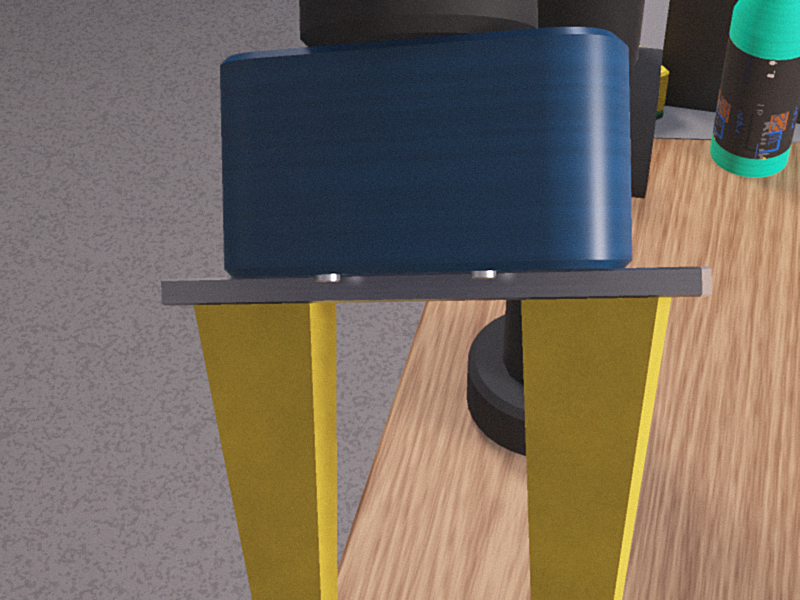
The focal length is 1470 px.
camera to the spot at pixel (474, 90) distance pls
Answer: approximately 291mm
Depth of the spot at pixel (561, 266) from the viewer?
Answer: approximately 287mm
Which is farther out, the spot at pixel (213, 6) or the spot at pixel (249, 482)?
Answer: the spot at pixel (213, 6)
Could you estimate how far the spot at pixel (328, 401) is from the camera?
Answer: approximately 323mm
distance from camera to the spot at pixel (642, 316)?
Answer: approximately 290mm
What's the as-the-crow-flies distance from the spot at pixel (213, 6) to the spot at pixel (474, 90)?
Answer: approximately 2084mm
